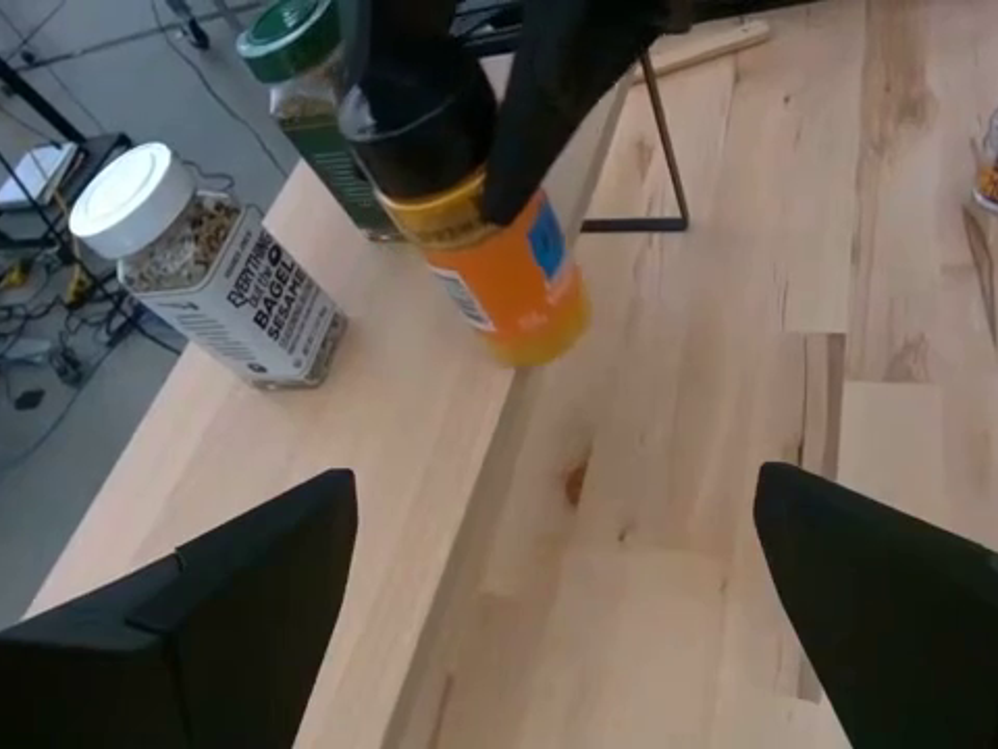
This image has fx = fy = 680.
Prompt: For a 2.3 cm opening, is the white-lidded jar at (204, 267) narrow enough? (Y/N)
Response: N.

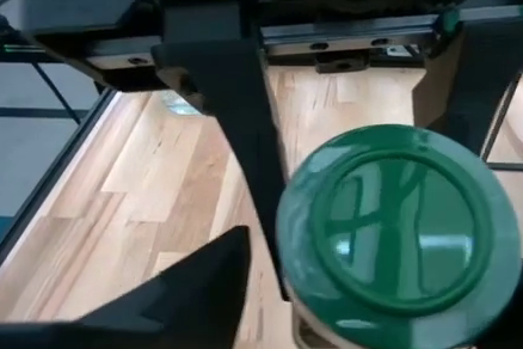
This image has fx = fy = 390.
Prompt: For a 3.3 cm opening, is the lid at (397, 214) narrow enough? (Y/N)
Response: N.

